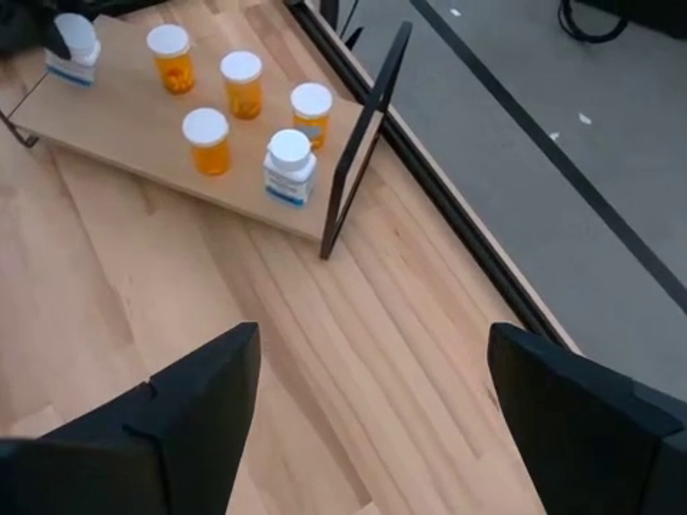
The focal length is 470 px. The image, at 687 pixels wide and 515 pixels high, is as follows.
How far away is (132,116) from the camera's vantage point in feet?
1.800

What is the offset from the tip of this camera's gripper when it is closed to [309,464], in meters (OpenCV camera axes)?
(-0.042, 0.185, 0.348)

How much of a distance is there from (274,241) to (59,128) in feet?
0.921

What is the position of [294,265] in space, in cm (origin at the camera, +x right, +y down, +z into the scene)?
(-5.8, 0.9, 54.1)

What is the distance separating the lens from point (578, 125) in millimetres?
1843

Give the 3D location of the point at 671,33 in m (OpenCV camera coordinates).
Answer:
(1.466, -1.000, 2.090)

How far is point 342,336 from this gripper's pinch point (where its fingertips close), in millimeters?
410

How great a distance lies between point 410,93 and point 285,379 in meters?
1.573

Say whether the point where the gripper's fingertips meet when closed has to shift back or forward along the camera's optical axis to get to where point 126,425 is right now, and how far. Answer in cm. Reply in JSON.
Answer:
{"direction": "back", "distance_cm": 4.9}

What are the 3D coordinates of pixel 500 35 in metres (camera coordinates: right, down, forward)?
(0.674, -0.959, 2.008)

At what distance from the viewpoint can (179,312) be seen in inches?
19.82

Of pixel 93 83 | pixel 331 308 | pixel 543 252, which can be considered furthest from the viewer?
pixel 543 252

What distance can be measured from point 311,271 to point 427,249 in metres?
0.144

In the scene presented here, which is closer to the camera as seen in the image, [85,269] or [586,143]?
[85,269]

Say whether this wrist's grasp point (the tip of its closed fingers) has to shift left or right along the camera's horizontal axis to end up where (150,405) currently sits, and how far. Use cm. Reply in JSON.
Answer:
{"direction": "left", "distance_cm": 3.6}

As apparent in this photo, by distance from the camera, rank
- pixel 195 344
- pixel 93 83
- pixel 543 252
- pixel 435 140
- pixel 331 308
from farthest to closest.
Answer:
pixel 435 140, pixel 543 252, pixel 93 83, pixel 331 308, pixel 195 344

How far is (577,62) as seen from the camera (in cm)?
198.4

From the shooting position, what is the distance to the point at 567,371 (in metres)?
0.079

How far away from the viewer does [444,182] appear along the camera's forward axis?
611 millimetres

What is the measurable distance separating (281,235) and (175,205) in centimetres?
13.3

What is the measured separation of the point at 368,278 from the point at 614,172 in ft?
5.285

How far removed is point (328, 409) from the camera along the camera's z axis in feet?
1.575

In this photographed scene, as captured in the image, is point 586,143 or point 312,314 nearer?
point 312,314

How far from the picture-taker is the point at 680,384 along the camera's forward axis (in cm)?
145.0

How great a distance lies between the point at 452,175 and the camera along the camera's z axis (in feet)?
5.507

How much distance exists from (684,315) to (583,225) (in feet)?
1.414

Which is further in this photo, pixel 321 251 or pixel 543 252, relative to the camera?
pixel 543 252
